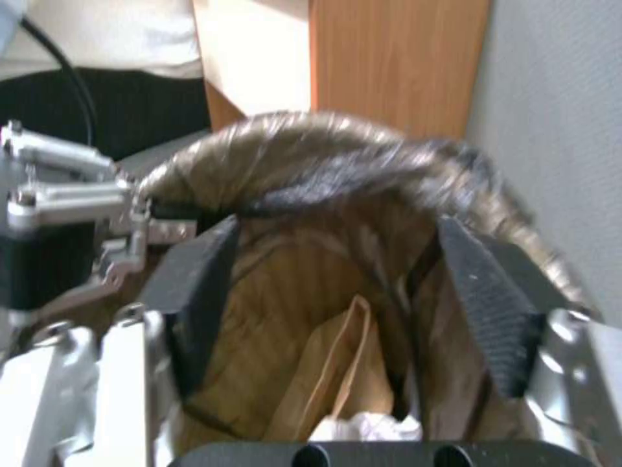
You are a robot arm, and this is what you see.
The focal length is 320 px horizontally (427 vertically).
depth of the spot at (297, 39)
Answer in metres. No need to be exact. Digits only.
0.30
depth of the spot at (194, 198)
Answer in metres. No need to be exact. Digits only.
0.20
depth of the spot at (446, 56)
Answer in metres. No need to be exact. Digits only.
0.41
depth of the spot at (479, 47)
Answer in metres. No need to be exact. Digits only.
0.44
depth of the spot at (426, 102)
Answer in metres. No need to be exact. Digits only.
0.42
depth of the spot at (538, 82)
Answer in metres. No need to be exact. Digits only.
0.41
